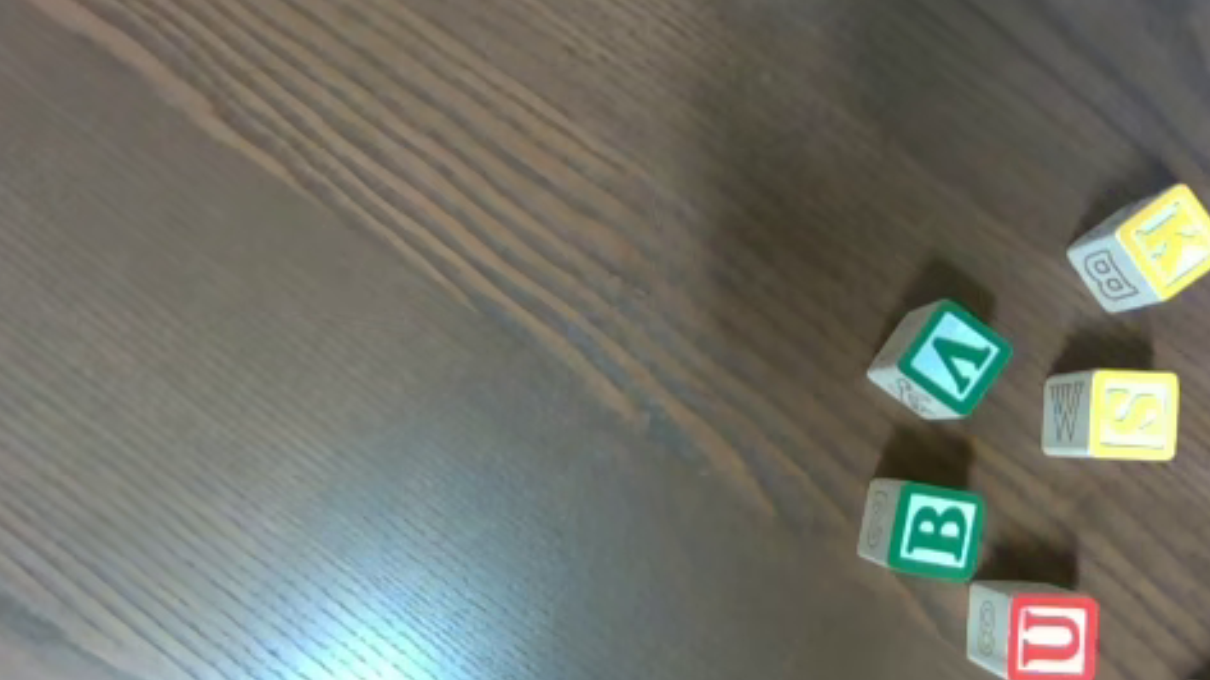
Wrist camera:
For the yellow block @ (1172, 241), the width is 2.9 cm.
The yellow block @ (1172, 241) lies at a distance from the yellow cube @ (1111, 407) of about 6.1 cm.
The depth of the yellow block @ (1172, 241) is 28.1 cm.
